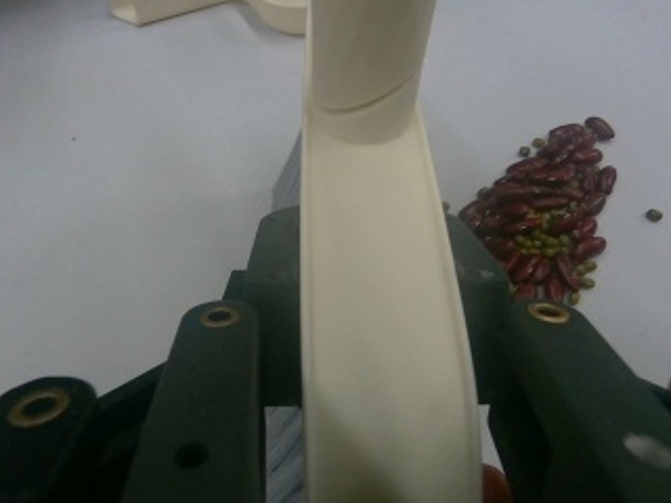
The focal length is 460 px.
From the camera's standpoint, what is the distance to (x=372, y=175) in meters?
0.089

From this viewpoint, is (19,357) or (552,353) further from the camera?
(19,357)

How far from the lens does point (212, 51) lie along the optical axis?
27.2 cm

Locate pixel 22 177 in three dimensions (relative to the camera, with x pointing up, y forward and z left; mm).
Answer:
(35, 212, 149)

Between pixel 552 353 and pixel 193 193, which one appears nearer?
pixel 552 353

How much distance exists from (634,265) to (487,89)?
0.118 metres

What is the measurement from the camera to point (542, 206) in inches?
7.37

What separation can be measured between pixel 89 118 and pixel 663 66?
1.019ft

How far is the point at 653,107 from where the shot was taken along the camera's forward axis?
229mm

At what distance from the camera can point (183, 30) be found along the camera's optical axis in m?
0.288

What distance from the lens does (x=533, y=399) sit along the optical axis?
2.52 inches

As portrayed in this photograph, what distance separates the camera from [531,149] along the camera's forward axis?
21.3 cm

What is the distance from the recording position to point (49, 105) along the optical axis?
0.244 m

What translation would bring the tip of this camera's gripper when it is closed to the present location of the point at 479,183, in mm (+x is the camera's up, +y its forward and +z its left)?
(36, 88, -57)

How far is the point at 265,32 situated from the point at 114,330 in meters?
0.208

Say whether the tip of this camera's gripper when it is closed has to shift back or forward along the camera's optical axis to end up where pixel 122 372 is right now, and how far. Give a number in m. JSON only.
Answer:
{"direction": "forward", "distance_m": 0.039}

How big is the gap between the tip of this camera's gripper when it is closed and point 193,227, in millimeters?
103

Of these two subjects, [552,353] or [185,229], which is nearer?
[552,353]

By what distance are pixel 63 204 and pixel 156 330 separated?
8.5 centimetres

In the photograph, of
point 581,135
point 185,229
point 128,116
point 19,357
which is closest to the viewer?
point 19,357

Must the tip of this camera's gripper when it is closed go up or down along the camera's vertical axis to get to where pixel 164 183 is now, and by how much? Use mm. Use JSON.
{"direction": "up", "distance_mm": 38}

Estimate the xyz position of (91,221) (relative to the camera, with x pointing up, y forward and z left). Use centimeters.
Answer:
(1.3, 19.4, 10.6)

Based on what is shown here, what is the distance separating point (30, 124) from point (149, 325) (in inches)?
5.96

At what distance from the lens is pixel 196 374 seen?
61 mm

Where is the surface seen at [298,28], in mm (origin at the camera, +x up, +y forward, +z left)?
(135, 273, 22)

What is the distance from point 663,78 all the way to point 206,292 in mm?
257

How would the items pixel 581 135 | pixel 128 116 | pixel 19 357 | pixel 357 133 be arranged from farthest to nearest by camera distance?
pixel 128 116
pixel 581 135
pixel 19 357
pixel 357 133
